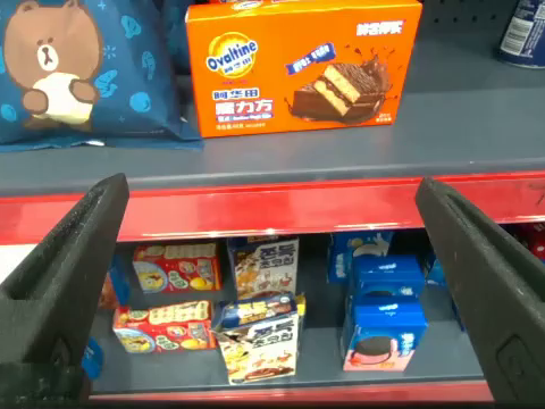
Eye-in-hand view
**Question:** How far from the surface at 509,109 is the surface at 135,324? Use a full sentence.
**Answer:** The segment joining the surface at 135,324 and the surface at 509,109 has a length of 54.1 centimeters.

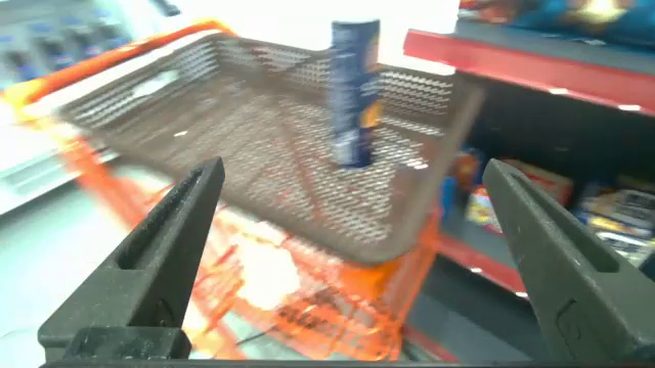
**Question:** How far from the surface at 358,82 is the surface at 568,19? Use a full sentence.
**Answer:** The segment joining the surface at 568,19 and the surface at 358,82 has a length of 31.8 centimeters.

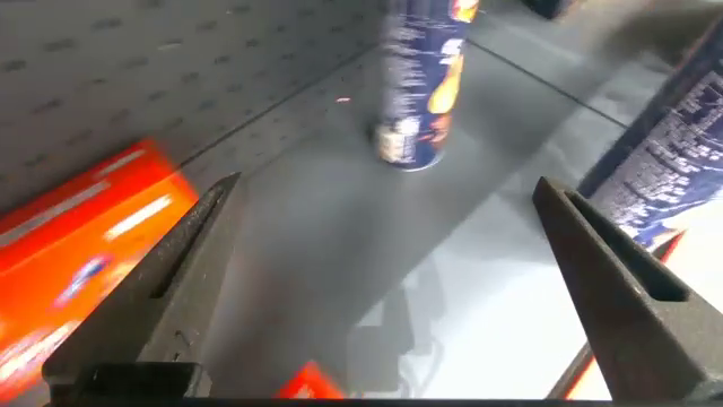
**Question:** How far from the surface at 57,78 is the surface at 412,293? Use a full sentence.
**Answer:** The segment joining the surface at 412,293 and the surface at 57,78 has a length of 25.4 centimeters.

